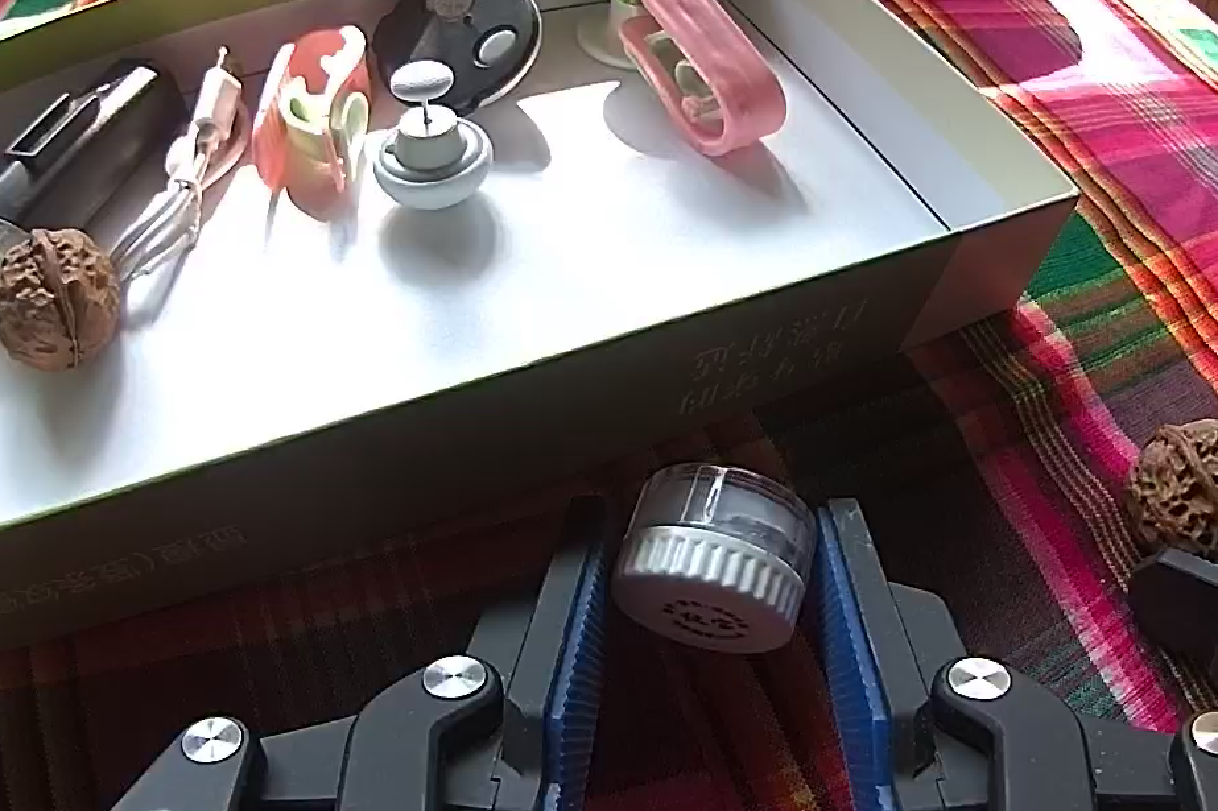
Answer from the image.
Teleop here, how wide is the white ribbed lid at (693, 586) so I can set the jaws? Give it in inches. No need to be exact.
Approximately 1 in.
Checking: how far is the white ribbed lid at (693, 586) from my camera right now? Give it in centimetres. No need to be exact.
Approximately 10 cm.
